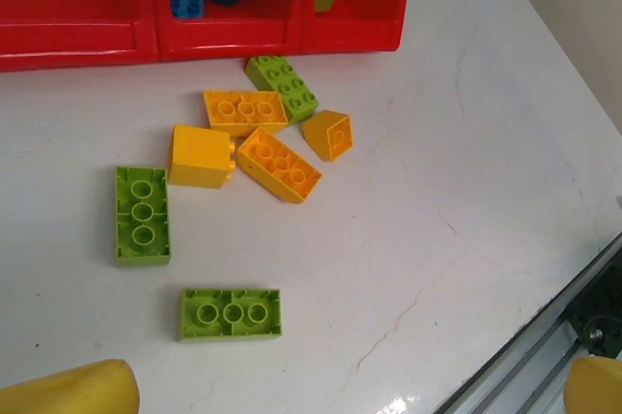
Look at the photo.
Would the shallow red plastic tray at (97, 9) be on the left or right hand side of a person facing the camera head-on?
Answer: right
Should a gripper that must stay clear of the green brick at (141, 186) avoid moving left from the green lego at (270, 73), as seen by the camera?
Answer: yes
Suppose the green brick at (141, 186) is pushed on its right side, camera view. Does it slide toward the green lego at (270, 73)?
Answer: no
